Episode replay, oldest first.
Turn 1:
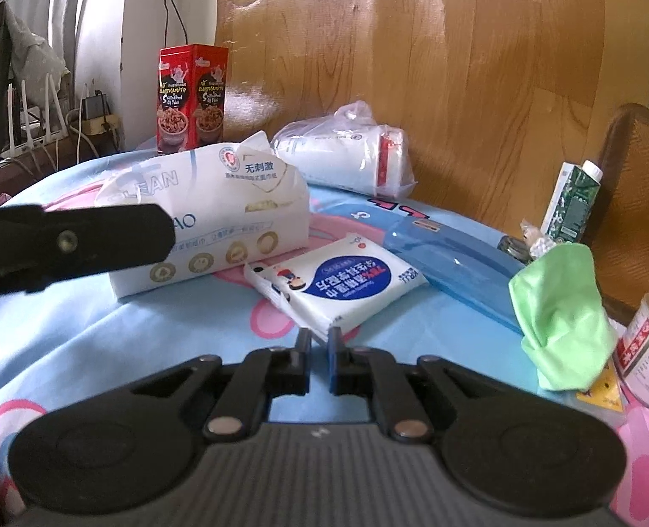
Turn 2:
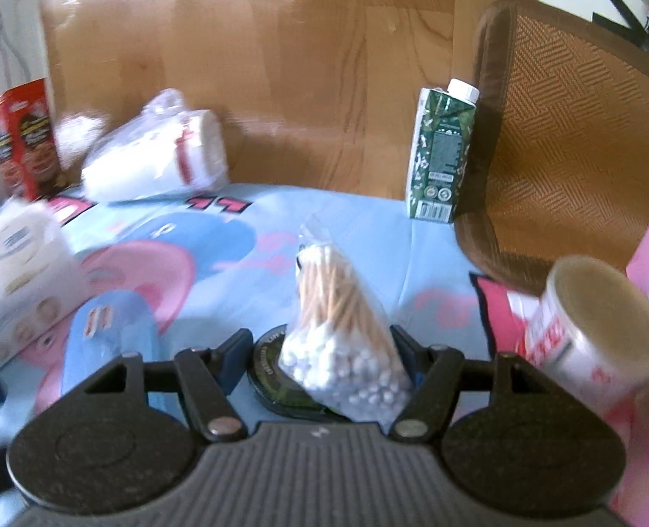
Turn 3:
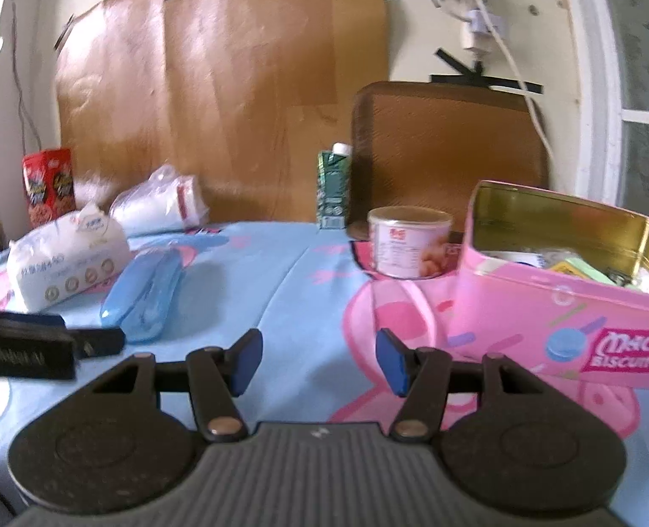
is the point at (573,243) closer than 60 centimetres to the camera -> yes
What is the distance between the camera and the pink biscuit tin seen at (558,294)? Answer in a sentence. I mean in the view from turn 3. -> Measured from the camera, the pink biscuit tin seen at (558,294) is 13.7 centimetres away.
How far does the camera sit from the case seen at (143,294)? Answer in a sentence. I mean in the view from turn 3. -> The range from the camera to the case seen at (143,294) is 22.1 centimetres.
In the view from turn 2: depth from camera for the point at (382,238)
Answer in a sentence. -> The z-distance from the camera to the point at (382,238) is 24.5 centimetres.
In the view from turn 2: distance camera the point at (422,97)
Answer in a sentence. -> The camera sees the point at (422,97) at a depth of 24.9 centimetres.
